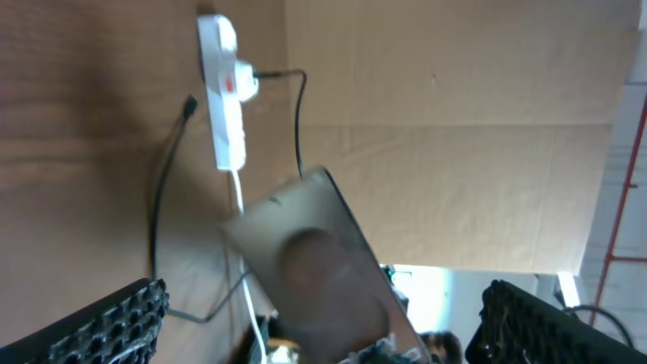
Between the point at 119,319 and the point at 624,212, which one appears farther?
the point at 624,212

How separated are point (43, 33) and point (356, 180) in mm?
781

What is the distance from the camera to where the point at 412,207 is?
0.939 metres

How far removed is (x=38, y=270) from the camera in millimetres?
227

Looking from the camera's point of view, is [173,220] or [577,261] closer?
[173,220]

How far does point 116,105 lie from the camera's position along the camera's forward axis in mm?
293

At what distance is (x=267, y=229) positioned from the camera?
8.57 inches

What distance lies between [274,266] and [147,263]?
193mm

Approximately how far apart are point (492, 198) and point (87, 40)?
907 mm

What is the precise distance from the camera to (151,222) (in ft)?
1.123

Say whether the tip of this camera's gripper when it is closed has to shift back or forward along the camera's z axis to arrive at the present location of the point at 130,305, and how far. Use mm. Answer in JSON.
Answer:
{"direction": "back", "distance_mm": 17}

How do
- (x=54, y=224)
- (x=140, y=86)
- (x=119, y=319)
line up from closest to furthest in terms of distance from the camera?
1. (x=119, y=319)
2. (x=54, y=224)
3. (x=140, y=86)

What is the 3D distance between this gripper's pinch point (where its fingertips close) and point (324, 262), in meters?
0.128

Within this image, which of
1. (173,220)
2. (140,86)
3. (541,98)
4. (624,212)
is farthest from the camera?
(624,212)

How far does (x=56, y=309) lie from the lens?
23.9 centimetres

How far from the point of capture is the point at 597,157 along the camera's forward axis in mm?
801

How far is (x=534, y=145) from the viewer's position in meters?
0.819

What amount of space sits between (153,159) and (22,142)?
0.131 m

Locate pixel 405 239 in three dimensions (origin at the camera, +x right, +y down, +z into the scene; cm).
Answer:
(23.6, 16.6, 97.3)

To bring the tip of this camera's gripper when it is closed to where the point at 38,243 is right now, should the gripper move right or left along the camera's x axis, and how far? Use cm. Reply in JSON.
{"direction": "left", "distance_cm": 19.9}

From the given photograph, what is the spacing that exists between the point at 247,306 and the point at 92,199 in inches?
16.06

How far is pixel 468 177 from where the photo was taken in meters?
0.878

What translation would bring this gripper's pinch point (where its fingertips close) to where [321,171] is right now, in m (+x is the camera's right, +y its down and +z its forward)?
(-0.002, -0.041, 0.120)

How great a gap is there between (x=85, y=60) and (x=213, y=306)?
35.9 cm

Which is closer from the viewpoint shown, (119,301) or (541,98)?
(119,301)

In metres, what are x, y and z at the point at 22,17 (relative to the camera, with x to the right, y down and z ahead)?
(-0.199, -0.108, 0.214)

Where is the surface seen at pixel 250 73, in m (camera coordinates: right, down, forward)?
(-0.104, -0.150, 0.448)
